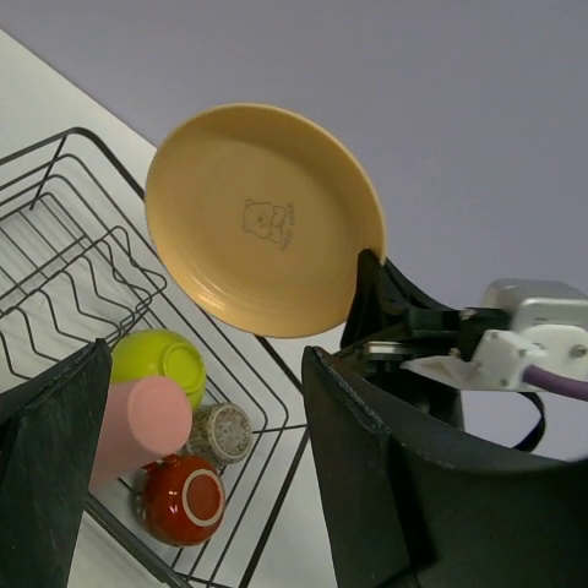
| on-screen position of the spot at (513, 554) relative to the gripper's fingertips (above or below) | below |
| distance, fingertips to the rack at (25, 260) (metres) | 0.406 |
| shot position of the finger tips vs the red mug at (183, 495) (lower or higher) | higher |
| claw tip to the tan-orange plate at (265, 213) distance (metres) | 0.254 |
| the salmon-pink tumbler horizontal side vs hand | left |
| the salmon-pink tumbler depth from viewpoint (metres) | 0.351 |
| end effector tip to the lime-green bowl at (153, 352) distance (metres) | 0.337 |
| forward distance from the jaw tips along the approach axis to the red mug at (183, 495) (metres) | 0.054 |
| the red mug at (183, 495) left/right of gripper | left |
